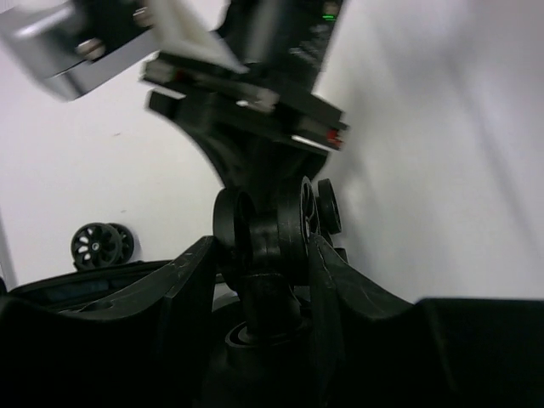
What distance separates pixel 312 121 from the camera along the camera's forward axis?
17.5cm

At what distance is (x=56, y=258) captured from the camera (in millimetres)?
427

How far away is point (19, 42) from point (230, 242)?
9.8cm

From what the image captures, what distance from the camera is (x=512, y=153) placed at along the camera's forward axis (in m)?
0.298

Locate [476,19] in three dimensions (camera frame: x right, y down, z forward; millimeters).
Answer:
(189, -177, 306)

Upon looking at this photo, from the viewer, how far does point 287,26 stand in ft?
0.484

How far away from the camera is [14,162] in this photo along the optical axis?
448 millimetres

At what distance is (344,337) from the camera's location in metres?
0.070

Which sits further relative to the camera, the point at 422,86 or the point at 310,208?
the point at 422,86

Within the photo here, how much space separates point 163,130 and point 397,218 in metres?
0.275

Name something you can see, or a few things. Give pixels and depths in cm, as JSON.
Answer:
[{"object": "black caster wheel", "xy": [265, 224], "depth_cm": 14.5}]

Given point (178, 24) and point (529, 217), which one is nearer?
point (178, 24)

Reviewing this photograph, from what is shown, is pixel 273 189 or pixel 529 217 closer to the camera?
pixel 273 189

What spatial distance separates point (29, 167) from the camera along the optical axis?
44.0 centimetres

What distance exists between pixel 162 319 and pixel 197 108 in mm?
99

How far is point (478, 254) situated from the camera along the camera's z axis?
0.997 feet

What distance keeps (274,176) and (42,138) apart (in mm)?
398

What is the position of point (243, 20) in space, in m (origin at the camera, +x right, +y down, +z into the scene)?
(-0.014, -0.086, 0.151)
